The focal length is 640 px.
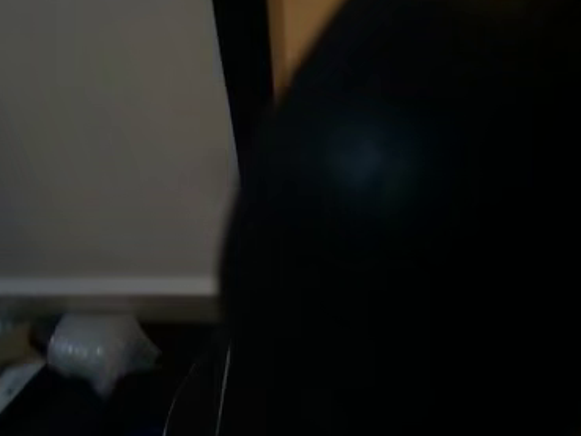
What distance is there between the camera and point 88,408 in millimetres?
656

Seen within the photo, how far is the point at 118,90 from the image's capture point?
16.47 inches

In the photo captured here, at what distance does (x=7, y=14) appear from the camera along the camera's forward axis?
0.362 metres

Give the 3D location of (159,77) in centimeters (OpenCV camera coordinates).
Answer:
(-8.6, -9.1, 40.8)

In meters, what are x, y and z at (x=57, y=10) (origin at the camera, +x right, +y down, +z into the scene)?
(-0.135, -0.120, 0.359)

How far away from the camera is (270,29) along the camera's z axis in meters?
0.362

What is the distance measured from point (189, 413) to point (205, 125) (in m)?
0.381

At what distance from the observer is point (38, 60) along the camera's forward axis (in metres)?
0.393

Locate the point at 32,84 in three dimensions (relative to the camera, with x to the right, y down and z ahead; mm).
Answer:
(-169, -87, 410)

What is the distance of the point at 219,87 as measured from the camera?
16.20 inches

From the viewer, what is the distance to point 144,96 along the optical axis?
423mm

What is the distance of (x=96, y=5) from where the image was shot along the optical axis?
35.7 cm

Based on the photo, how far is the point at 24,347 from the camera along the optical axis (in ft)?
2.182
